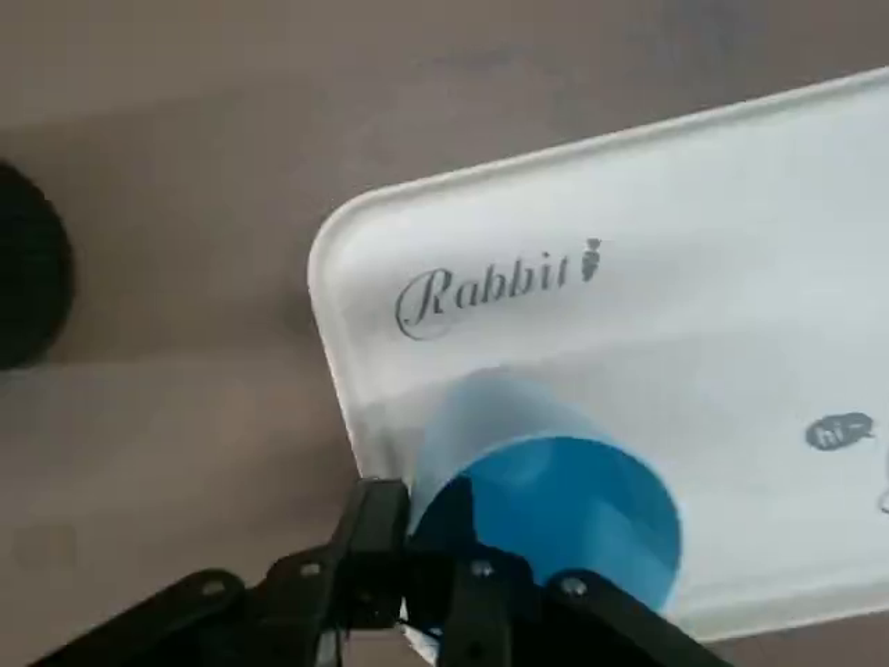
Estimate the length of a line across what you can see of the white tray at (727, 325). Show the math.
True size ≈ 22.5 cm
Opposite edges: (590, 141), (708, 638)
Size in the image = sqrt((708 - 590)^2 + (638 - 141)^2) = 511 px
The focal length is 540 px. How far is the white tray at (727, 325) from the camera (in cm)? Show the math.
Depth = focal length * true size / size in the image = 540 * 22.5 / 511 = 23.8 cm
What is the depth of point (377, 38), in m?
0.20
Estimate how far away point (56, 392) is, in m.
0.23
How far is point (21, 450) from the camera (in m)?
0.24
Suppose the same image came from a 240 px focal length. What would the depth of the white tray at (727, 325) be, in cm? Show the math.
Depth = focal length * true size / size in the image = 240 * 22.5 / 511 = 10.6 cm
